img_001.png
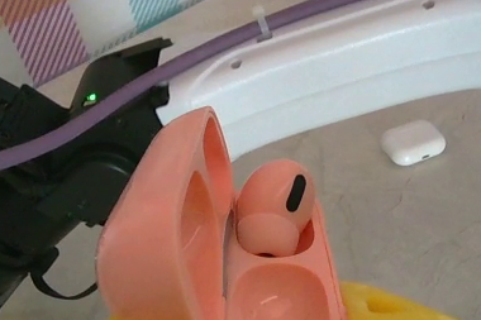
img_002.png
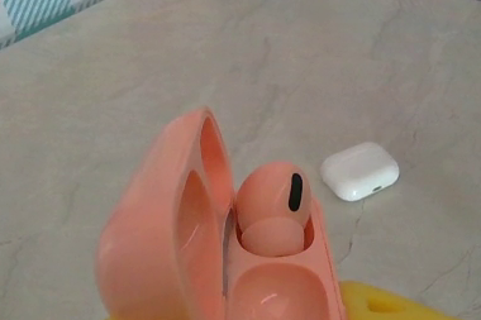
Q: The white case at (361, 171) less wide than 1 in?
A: No
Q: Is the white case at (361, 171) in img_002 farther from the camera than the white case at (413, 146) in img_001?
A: No
